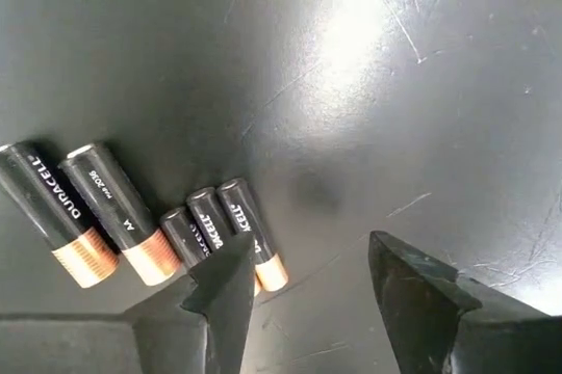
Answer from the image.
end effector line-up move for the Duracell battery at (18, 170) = 8.8cm to the left / 2.6cm up
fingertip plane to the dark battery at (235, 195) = 1.2cm
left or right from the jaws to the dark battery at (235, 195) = left
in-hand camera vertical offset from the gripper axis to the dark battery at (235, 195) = 1.3cm up
